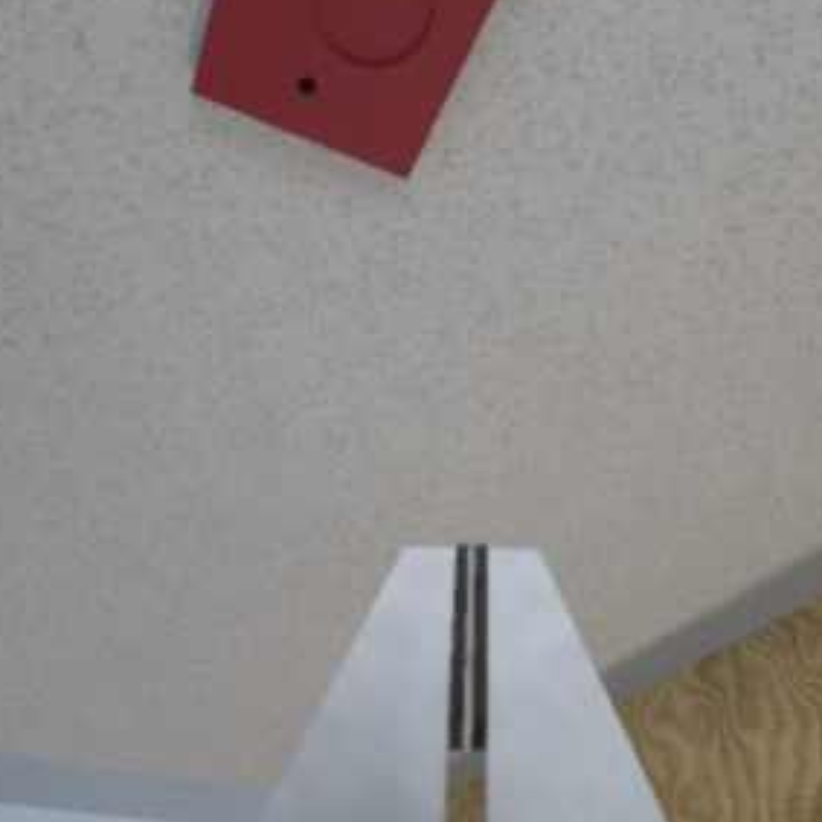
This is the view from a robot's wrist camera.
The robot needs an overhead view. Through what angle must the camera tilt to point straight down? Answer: About 48 deg
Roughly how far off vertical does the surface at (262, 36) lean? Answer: About 90 deg
